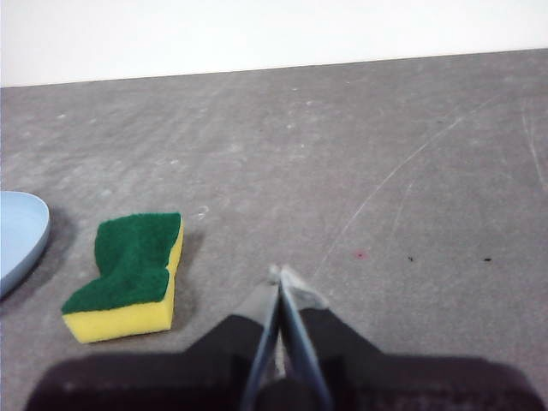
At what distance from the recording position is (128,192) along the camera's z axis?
42.6cm

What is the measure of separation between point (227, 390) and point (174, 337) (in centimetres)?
22.4

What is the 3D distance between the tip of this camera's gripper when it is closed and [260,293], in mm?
25

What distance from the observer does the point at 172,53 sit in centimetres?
77.0

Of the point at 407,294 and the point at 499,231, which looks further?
the point at 499,231

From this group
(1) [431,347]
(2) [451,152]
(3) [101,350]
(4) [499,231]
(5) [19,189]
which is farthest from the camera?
(5) [19,189]

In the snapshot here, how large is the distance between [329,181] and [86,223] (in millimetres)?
246

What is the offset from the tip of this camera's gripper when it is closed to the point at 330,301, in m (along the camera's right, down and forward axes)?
(0.035, 0.042, 0.134)

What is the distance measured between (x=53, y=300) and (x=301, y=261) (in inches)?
7.70

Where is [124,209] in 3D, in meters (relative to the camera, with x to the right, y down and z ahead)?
(-0.160, 0.005, 0.397)

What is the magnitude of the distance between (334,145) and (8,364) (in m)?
0.364

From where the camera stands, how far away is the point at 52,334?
27.4 cm

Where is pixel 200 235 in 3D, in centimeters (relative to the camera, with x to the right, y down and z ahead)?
(-7.2, 2.8, 34.6)

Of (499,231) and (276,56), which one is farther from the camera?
(276,56)

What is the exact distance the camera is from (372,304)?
0.262 meters

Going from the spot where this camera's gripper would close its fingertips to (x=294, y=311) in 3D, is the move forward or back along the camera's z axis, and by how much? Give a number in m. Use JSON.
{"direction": "back", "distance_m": 0.035}

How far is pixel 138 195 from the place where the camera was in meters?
0.417

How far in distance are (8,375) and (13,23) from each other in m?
0.807

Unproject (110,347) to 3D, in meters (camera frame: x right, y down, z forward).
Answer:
(-0.113, 0.095, 0.259)

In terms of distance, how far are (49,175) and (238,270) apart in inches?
12.69

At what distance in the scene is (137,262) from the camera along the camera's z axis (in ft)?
0.893

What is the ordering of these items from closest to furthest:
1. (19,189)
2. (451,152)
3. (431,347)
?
(431,347) → (451,152) → (19,189)

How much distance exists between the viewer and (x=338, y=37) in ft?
2.305

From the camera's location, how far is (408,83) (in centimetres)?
59.6

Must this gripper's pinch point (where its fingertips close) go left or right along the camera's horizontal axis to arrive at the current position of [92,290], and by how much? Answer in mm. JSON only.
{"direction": "left", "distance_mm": 118}

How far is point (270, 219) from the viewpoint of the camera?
0.353m

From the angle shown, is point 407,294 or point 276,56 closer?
point 407,294
